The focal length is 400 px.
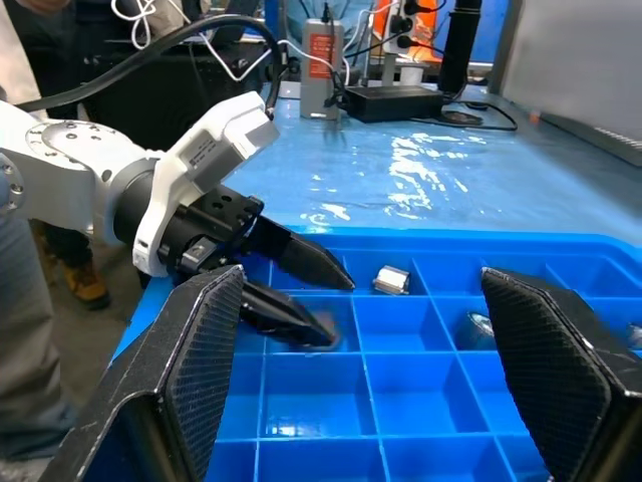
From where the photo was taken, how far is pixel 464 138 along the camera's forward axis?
75.4 cm

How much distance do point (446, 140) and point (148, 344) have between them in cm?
75.2

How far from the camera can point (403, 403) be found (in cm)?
22.2

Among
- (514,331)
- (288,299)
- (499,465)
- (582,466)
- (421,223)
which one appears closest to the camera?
(582,466)

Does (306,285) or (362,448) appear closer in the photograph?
(362,448)

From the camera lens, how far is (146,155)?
0.249 meters

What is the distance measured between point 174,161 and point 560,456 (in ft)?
0.636

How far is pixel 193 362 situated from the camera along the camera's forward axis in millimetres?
69

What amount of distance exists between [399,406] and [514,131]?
0.793m

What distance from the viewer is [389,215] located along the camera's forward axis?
448 mm

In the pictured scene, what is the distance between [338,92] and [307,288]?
0.558m

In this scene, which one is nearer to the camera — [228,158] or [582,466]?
[582,466]

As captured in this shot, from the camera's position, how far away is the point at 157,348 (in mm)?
67

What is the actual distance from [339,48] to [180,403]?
809mm

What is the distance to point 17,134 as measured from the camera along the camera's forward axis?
8.96 inches

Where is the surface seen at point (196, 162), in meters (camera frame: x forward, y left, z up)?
(0.202, 0.058, 0.042)

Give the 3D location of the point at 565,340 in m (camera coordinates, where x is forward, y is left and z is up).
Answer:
(0.069, -0.045, -0.017)

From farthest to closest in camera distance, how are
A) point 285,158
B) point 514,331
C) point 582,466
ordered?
point 285,158 → point 514,331 → point 582,466

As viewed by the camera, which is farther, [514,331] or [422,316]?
[422,316]

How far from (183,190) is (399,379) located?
6.27 inches

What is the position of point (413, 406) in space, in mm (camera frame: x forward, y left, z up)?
(220, -58, -90)

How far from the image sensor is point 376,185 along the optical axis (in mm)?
520

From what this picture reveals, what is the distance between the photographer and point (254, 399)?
0.724ft
